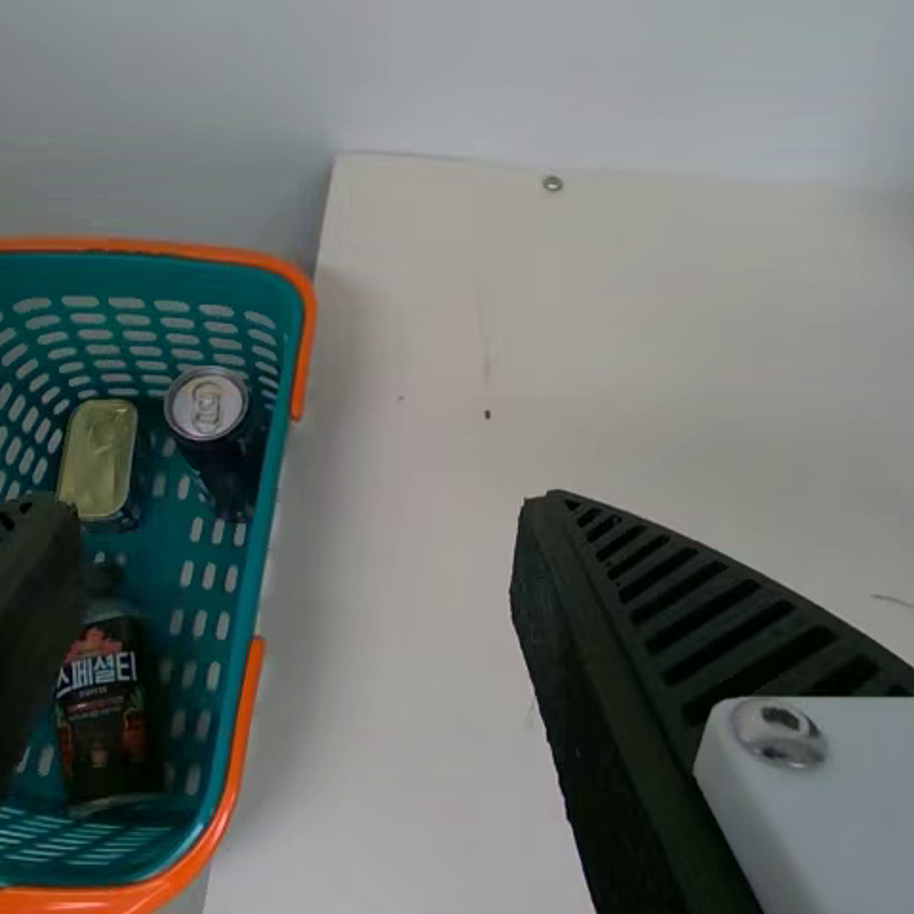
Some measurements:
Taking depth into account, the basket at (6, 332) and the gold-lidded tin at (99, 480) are 5 inches apart.
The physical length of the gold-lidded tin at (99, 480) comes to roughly 4 inches.
